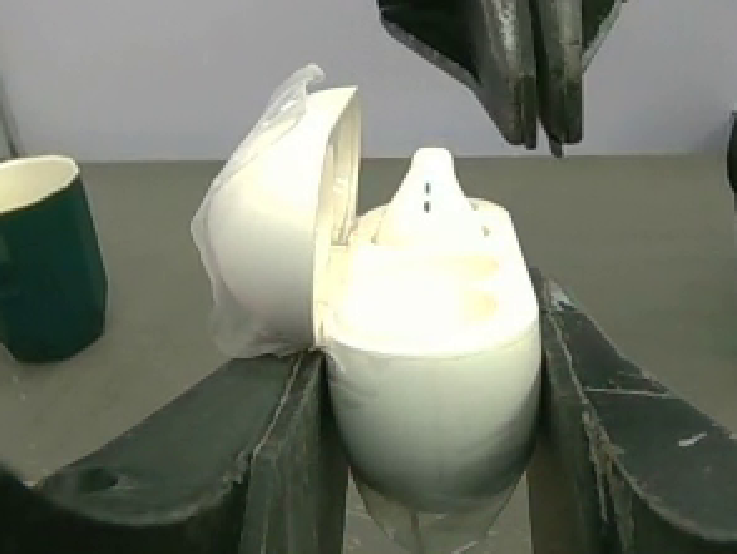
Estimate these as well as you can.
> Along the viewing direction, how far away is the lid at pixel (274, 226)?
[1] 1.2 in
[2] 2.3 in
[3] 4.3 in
3
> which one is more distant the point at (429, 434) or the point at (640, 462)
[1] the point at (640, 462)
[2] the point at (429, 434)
2
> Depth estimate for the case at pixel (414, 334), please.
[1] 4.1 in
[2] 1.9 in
1
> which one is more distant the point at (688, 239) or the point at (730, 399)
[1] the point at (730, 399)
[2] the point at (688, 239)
2
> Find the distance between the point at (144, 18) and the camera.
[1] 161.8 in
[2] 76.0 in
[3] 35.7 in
3
